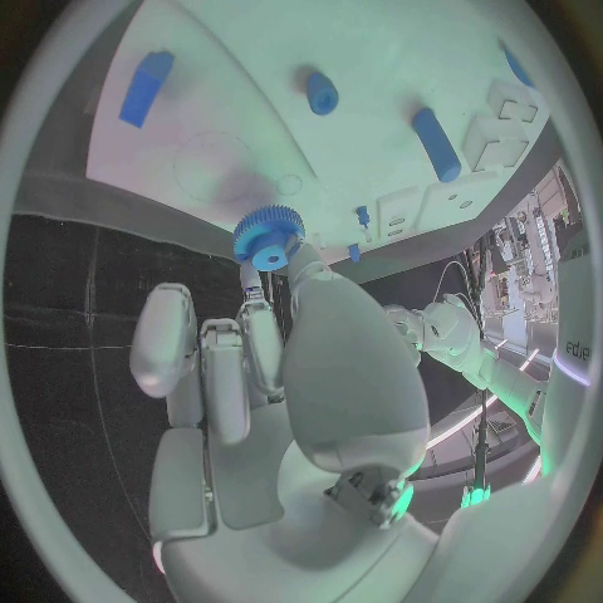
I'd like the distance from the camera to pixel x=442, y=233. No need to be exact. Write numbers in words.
Twenty-seven centimetres
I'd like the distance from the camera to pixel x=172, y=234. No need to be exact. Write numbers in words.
Sixteen centimetres
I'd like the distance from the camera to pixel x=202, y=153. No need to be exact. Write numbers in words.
Nine centimetres
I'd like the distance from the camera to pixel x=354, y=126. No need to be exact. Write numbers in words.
Eight centimetres
